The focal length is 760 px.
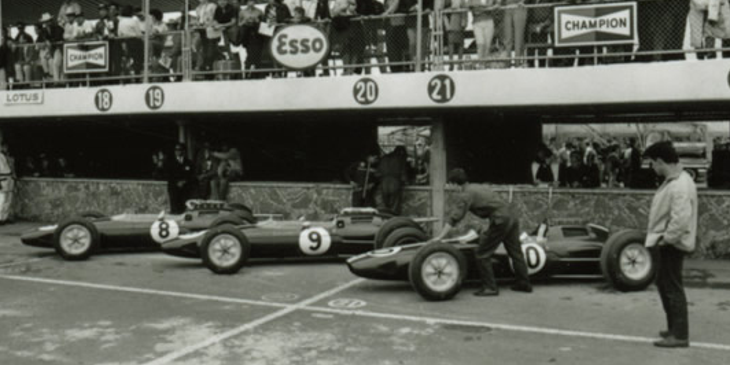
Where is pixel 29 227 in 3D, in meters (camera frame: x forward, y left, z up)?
(18.46, 8.18, -1.09)

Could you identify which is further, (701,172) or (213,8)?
(701,172)

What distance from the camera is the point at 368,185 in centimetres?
1513

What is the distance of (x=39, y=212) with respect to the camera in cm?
1954

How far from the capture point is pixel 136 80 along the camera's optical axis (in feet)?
57.3

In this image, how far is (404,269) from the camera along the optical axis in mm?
9708

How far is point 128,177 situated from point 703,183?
59.2 feet

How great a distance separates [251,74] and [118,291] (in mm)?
7049

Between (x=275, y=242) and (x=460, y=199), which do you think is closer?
(x=460, y=199)

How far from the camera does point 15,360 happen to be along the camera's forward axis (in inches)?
272

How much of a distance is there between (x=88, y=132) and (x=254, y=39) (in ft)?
32.1

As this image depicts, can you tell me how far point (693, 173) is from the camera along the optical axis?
2264 centimetres

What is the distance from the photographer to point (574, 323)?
8.25 metres

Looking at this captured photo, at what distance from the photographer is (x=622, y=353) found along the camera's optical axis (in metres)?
7.03

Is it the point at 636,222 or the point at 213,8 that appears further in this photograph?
the point at 213,8

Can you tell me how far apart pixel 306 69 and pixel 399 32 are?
1.99 meters

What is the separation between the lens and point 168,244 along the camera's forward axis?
11.8m

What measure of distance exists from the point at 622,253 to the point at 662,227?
286 centimetres

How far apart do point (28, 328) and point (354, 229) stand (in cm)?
536

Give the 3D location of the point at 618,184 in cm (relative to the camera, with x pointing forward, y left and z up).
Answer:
(2077, -696, -6)

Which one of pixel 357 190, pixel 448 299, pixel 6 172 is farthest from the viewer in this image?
pixel 6 172

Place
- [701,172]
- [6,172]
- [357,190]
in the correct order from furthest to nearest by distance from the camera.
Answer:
[701,172] > [6,172] > [357,190]

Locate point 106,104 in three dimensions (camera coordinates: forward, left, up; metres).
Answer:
(17.35, 5.93, 1.78)
